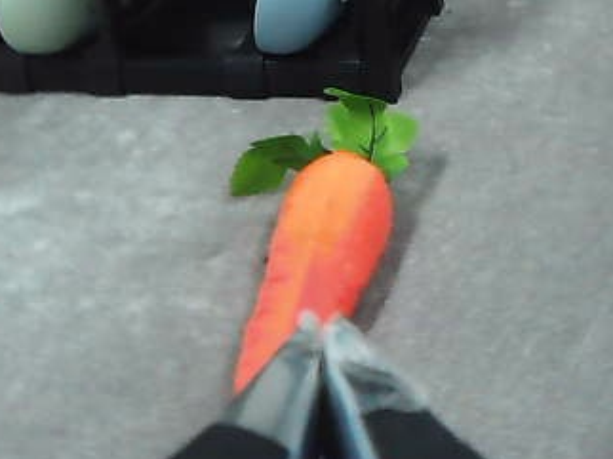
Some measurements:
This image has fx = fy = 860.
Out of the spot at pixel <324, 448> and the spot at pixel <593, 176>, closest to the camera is the spot at pixel <324, 448>.
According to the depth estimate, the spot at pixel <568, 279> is 31.3 cm from the camera.
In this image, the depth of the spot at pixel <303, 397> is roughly 10.6 cm.
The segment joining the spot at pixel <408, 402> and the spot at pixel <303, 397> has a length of 1.3 cm.
